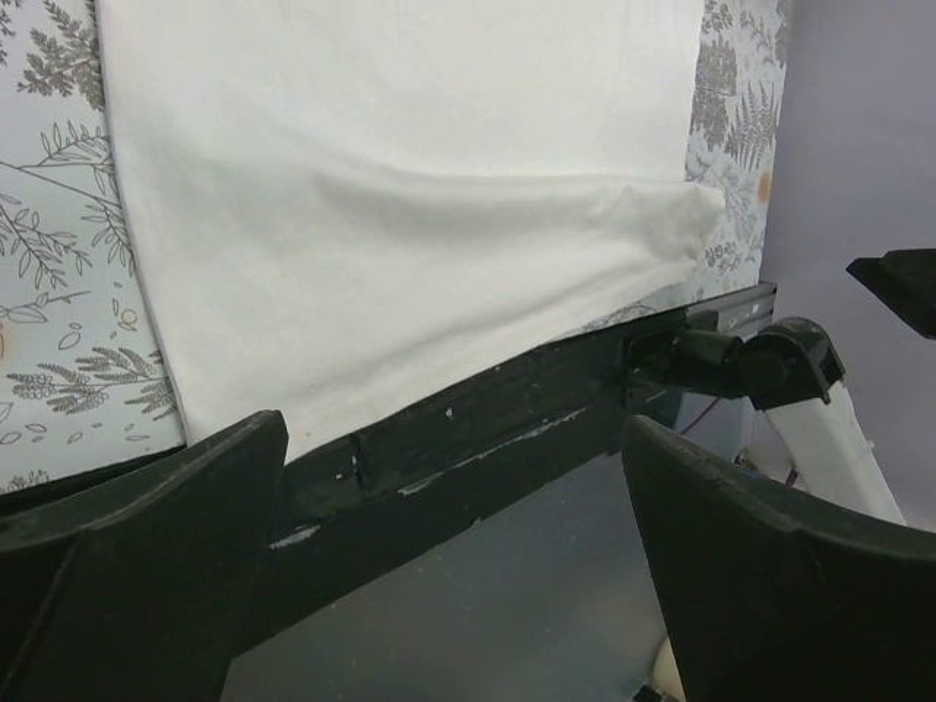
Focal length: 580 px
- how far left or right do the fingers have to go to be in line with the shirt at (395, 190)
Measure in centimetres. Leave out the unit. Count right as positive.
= -3.4
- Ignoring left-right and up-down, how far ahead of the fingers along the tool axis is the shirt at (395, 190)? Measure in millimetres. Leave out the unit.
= 192
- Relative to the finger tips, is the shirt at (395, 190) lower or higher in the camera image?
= higher
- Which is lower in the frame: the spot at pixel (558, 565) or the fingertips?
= the spot at pixel (558, 565)
